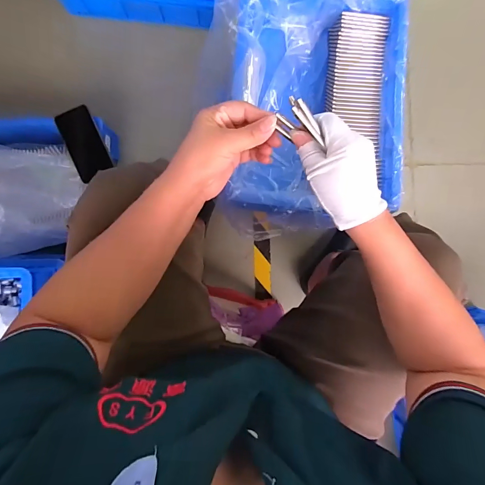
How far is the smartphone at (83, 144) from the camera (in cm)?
70.4
